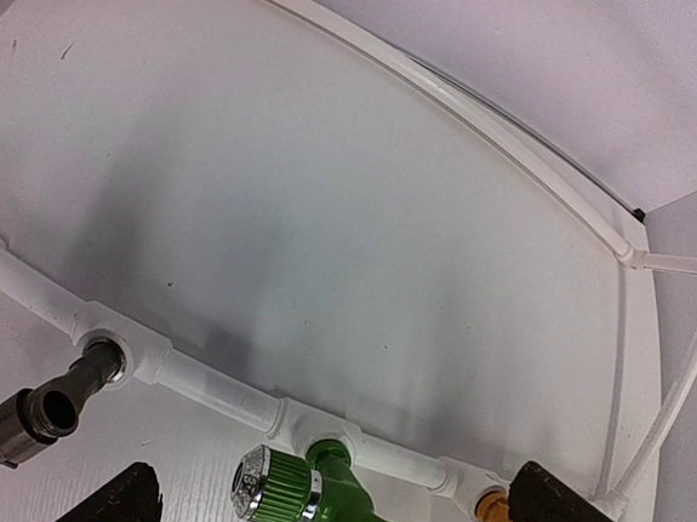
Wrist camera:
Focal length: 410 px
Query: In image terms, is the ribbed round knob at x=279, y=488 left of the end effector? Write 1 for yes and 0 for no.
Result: 1
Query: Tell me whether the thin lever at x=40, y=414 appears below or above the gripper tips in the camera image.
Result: In the camera image, the thin lever at x=40, y=414 is above the gripper tips.
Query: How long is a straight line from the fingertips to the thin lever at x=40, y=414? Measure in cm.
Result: Close to 10.7 cm.
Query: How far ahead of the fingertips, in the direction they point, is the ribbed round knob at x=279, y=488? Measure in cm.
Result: 4.4 cm along the approach axis.
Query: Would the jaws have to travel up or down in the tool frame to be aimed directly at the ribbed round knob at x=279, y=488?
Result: It's down.
